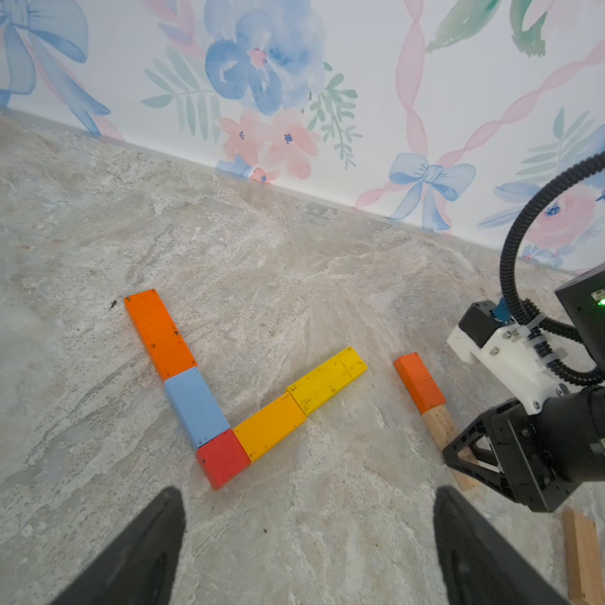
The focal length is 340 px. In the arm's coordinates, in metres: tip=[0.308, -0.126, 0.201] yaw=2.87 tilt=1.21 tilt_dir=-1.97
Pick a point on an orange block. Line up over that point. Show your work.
Orange block: pixel (172, 358)
Spot straight below the gripper: (221, 575)
Gap right in the picture ~ -0.069 m
Gap up in the picture ~ 0.139 m
Picture right, in the arm's axes = (cos(yaw), sin(yaw)) = (cos(2.87), sin(2.87)) = (-0.963, 0.268)
Picture up, in the arm's axes = (-sin(yaw), cos(yaw)) = (-0.268, -0.963)
Move = gap right * picture right + gap up * picture up = -0.069 * (-0.963, 0.268) + 0.139 * (-0.268, -0.963) = (0.029, -0.152) m
Target = tip + move = (0.308, -0.126) + (0.029, -0.152) = (0.337, -0.278) m
Length of the move = sqrt(0.029**2 + (-0.152)**2) = 0.155 m
Lined up to begin with (within 0.02 m)? 0.155 >= 0.02, so no
